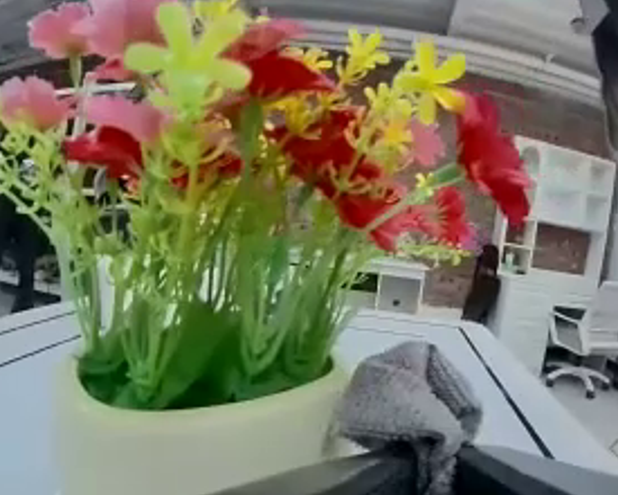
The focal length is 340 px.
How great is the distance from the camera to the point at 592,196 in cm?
230.9

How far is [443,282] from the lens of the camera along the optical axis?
9.470 ft

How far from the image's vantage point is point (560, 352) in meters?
2.105

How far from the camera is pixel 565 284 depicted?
243.8 cm

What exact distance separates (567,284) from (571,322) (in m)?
0.791

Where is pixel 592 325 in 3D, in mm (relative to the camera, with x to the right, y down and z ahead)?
(1993, 550, 1823)

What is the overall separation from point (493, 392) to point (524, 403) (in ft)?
0.110

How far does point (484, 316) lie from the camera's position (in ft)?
7.950

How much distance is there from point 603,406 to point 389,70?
334.1 cm

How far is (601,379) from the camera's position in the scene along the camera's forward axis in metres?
1.820

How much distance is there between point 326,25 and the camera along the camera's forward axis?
264.5cm

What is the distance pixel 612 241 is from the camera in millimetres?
2468

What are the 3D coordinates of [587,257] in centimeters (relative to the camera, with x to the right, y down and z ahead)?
(260.2, 4.9, 250.0)

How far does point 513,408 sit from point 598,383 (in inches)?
107.88

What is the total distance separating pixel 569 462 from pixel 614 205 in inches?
145.06

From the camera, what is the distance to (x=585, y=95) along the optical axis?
233.9 cm

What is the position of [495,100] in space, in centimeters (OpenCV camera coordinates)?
(162.8, -143.3, 272.3)
